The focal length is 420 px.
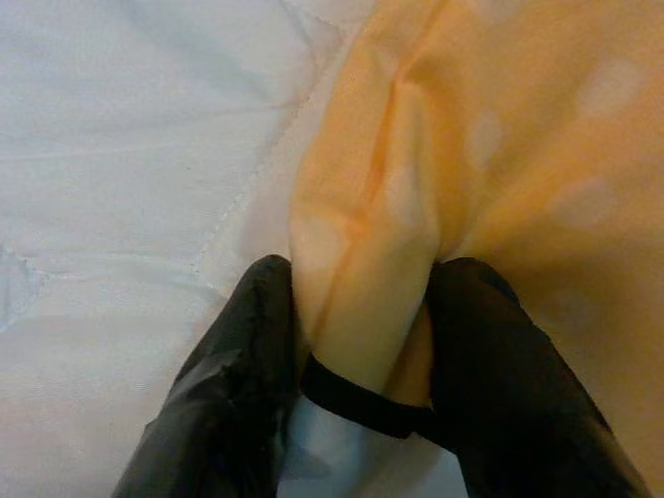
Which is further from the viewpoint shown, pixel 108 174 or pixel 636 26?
pixel 108 174

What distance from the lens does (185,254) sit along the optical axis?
10.1 centimetres

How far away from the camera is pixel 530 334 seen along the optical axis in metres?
0.07

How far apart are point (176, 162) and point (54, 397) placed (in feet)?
0.19

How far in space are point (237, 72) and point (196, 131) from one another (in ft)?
0.06

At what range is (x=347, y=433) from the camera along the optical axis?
8.1 cm

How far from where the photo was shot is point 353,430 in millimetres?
81

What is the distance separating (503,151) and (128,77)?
0.09 metres

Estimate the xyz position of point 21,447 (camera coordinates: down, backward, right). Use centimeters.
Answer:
(4.1, -8.7, -6.3)

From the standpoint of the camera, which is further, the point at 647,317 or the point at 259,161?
the point at 259,161

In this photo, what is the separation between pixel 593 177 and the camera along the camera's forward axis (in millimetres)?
82

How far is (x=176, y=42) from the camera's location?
4.20 inches

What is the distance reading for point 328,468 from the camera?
0.266ft

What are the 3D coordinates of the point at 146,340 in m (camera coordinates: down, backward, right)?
(0.021, -0.095, -0.041)

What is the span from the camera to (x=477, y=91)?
8.4cm

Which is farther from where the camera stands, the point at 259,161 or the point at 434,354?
the point at 259,161

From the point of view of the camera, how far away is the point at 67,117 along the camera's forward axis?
0.11 meters

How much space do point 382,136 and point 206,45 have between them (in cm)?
5.4

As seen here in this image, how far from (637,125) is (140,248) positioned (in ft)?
0.35

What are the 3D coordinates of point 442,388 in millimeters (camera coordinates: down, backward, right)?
(25, -75, 20)

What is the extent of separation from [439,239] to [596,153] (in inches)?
1.36
